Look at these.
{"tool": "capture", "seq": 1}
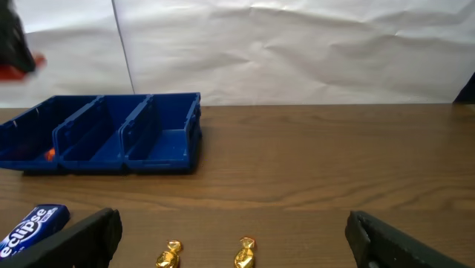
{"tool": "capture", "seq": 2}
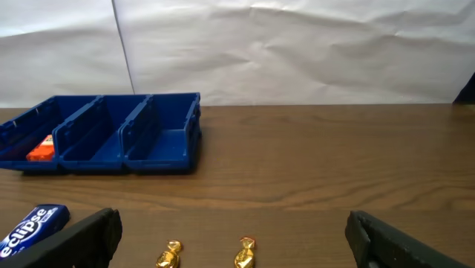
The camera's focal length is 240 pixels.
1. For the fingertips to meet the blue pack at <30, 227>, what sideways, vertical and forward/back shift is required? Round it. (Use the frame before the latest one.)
24 centimetres to the left, 15 centimetres down and 11 centimetres forward
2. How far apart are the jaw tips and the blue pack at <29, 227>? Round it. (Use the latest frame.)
30 centimetres
